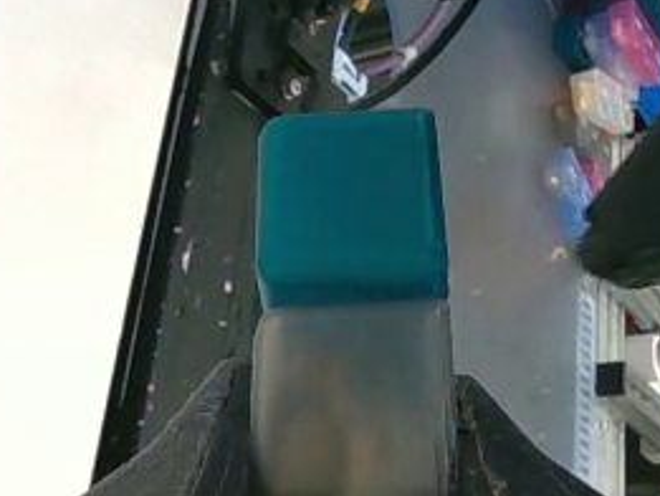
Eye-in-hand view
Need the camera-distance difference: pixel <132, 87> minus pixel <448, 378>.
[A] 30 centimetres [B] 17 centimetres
A
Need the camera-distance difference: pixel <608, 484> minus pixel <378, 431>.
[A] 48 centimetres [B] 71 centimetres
B
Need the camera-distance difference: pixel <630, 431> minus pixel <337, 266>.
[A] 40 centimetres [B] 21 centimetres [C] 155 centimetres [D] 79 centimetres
D
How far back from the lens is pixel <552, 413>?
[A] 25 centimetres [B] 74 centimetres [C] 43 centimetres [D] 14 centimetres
B
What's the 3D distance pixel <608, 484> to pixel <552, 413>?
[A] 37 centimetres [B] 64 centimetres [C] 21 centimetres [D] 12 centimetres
D
